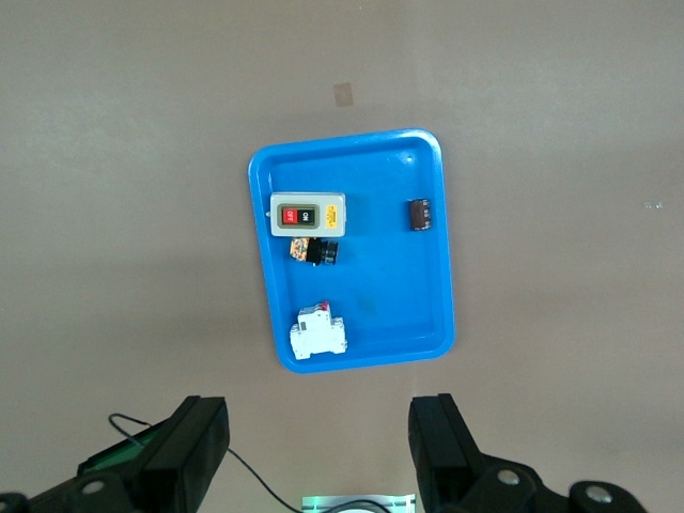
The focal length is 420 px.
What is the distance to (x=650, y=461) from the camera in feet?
2.252

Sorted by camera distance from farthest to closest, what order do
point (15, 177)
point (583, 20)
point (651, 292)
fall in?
1. point (651, 292)
2. point (15, 177)
3. point (583, 20)

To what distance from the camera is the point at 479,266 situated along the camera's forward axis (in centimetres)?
61.5

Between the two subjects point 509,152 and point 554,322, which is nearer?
point 509,152

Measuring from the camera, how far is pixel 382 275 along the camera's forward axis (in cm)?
61.6

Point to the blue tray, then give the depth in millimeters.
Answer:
(438, 267), 589 millimeters

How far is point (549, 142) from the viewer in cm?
58.0

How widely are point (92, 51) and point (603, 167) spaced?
724 millimetres

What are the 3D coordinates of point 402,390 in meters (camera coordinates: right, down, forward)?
(0.090, 0.205, 0.656)

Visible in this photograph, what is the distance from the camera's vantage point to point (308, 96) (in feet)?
1.853

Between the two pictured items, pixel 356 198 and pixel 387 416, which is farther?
pixel 387 416

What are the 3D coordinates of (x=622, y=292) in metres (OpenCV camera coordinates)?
(0.422, 0.047, 0.626)

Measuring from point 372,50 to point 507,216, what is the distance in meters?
0.298

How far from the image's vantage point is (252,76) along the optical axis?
0.559m

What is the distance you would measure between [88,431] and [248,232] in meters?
0.426

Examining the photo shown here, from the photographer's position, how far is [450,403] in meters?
0.170

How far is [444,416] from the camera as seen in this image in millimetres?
160

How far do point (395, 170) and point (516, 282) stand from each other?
0.249m
